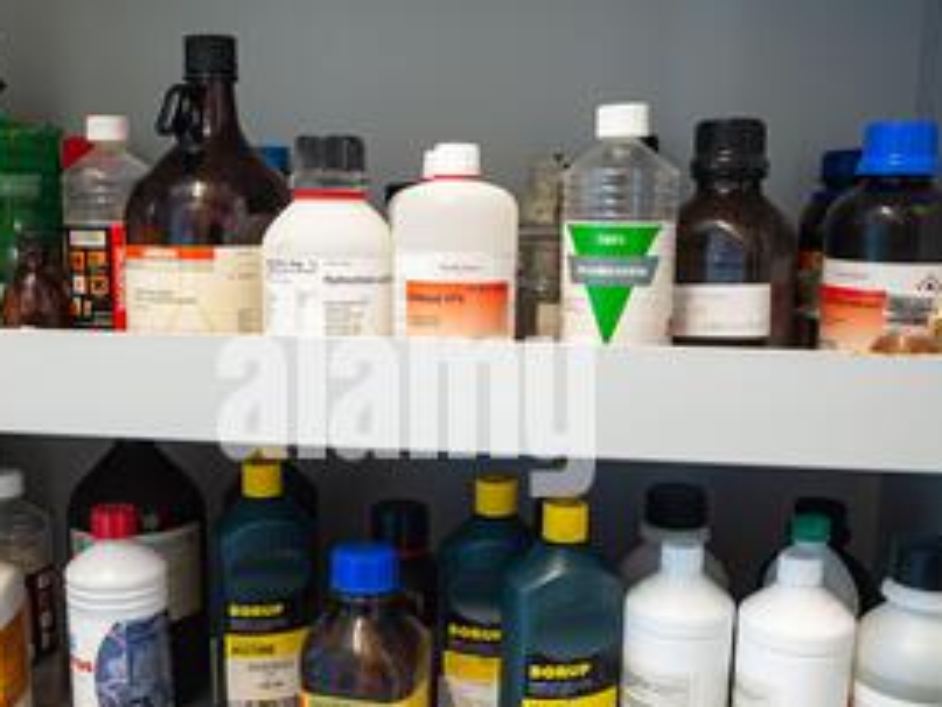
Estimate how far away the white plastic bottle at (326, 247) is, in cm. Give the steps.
Edge pixels: (326, 135), (326, 337)
Physical span ≈ 13.3 cm
Apparent span = 337 - 135 = 202 px
Focal length ≈ 1050 px
Distance from the camera = focal length × physical span / apparent span = 1050 × 13.3 / 202 = 69.1 cm
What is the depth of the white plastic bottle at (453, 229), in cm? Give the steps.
Edge pixels: (456, 142), (450, 338)
Physical span ≈ 12.9 cm
Apparent span = √((456 - 450)² + (338 - 142)²) = 196 px
Distance from the camera = focal length × physical span / apparent span = 1050 × 12.9 / 196 = 69.1 cm
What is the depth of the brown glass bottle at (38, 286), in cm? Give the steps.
Edge pixels: (34, 234), (34, 328)
Physical span ≈ 7.4 cm
Apparent span = 328 - 234 = 94 px
Distance from the camera = focal length × physical span / apparent span = 1050 × 7.4 / 94 = 82.7 cm
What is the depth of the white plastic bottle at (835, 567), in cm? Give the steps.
Edge pixels: (763, 571), (861, 603)
Physical span ≈ 7.7 cm
Apparent span = √((861 - 763)² + (603 - 571)²) = 103 px
Distance from the camera = focal length × physical span / apparent span = 1050 × 7.7 / 103 = 78.5 cm
